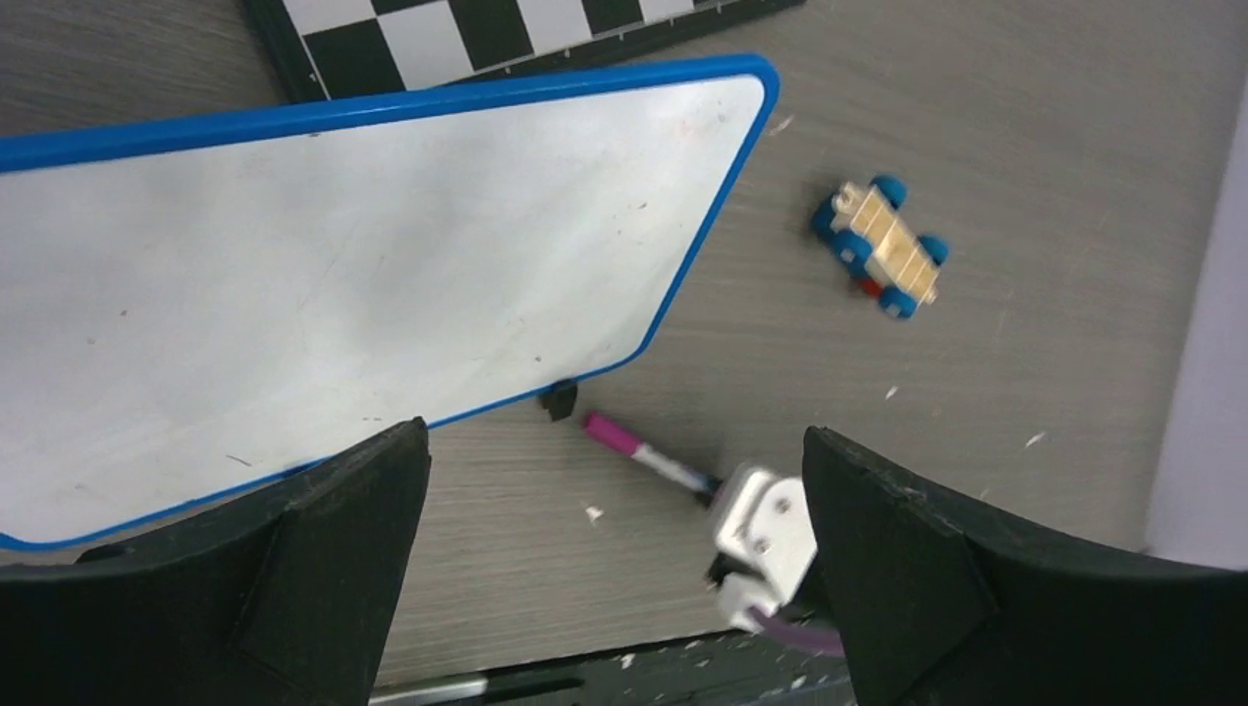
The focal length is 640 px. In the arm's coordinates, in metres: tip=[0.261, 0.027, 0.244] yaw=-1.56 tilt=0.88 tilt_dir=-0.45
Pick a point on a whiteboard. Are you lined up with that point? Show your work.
Whiteboard: at (300, 272)
Where the gripper would land, going straight down: (456, 363)
Error right in the image ≈ -0.062 m
Error up in the image ≈ 0.039 m
Image right, in the arm's axes = (cos(yaw), sin(yaw)) = (cos(-1.56), sin(-1.56)) = (0.011, -1.000)
Image up, in the arm's axes = (-sin(yaw), cos(yaw)) = (1.000, 0.011)
Move = error right × image right + error up × image up = -0.062 × (0.011, -1.000) + 0.039 × (1.000, 0.011) = (0.038, 0.062) m
Target = tip + move = (0.261, 0.027) + (0.038, 0.062) = (0.299, 0.089) m
Length of the move = √(0.038² + 0.062²) = 0.073 m
Lined up (within 0.02 m)? 0.073 ≥ 0.02, so no
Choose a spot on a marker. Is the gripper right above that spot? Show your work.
Marker: at (604, 430)
Where the gripper would land, going straight down: (456, 363)
Error right in the image ≈ 0.106 m
Error up in the image ≈ -0.055 m
Image right, in the arm's axes = (cos(yaw), sin(yaw)) = (cos(-1.56), sin(-1.56)) = (0.011, -1.000)
Image up, in the arm's axes = (-sin(yaw), cos(yaw)) = (1.000, 0.011)
Move = error right × image right + error up × image up = 0.106 × (0.011, -1.000) + (-0.055) × (1.000, 0.011) = (-0.054, -0.107) m
Target = tip + move = (0.261, 0.027) + (-0.054, -0.107) = (0.207, -0.080) m
Length of the move = √((-0.054)² + (-0.107)²) = 0.120 m
Lined up (within 0.02 m)? 0.120 ≥ 0.02, so no
